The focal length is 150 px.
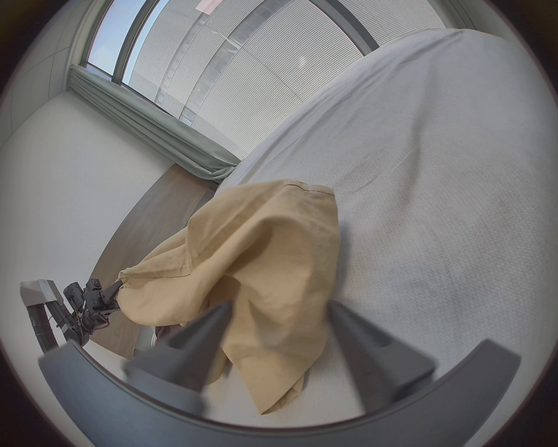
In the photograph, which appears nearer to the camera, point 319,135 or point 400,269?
point 400,269

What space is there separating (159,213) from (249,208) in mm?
1140

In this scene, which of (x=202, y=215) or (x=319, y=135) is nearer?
(x=202, y=215)

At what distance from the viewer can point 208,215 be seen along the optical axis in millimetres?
135

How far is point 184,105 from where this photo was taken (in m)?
0.93

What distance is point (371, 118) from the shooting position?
0.18m

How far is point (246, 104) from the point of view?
3.099ft

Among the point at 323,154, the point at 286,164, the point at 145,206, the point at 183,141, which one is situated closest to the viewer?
the point at 323,154

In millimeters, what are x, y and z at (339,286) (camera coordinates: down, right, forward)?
(48, 48, 106)

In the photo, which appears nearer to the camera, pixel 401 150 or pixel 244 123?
pixel 401 150

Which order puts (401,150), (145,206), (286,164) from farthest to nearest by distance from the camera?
1. (145,206)
2. (286,164)
3. (401,150)

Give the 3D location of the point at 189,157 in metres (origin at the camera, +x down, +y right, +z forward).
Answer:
(-0.554, -0.744, 1.089)

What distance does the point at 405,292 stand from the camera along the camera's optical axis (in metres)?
0.07

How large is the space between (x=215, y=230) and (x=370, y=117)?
0.27 meters

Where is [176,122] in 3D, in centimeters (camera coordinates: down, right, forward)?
(-81.6, -81.8, 92.2)

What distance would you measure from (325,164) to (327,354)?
221 mm

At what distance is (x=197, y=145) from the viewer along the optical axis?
40.90 inches

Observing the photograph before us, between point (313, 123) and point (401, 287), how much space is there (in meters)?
0.42

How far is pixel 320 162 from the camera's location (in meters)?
0.22

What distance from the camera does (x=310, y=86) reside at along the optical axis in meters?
0.81

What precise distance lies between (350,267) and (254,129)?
4.222 feet

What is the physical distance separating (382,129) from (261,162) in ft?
1.44

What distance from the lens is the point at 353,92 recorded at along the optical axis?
28.0 cm
